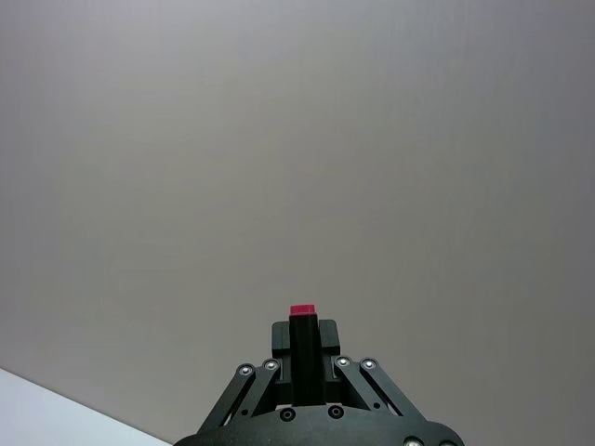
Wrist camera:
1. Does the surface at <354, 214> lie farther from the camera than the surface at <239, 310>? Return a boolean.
false
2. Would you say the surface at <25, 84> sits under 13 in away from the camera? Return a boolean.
false
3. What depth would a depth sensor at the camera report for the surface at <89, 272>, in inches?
about 21.1 in
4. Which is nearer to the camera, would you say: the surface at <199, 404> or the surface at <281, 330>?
the surface at <281, 330>
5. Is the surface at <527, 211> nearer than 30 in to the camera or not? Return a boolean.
true
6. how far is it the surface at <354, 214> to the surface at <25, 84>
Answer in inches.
about 22.4 in
